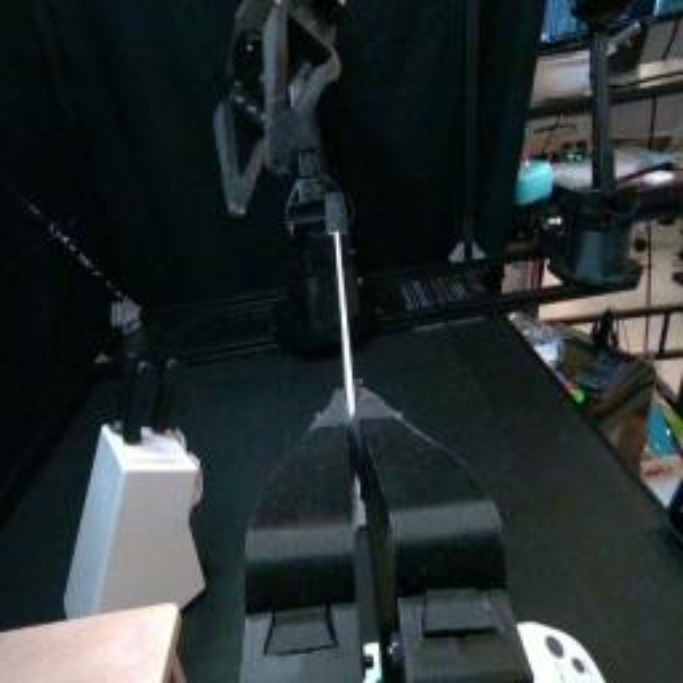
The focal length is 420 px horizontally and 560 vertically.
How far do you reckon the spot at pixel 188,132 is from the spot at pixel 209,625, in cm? 68.3cm
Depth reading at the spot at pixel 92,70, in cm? 76.3cm
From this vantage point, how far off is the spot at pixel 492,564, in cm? 7.5cm
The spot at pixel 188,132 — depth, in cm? 80.6cm
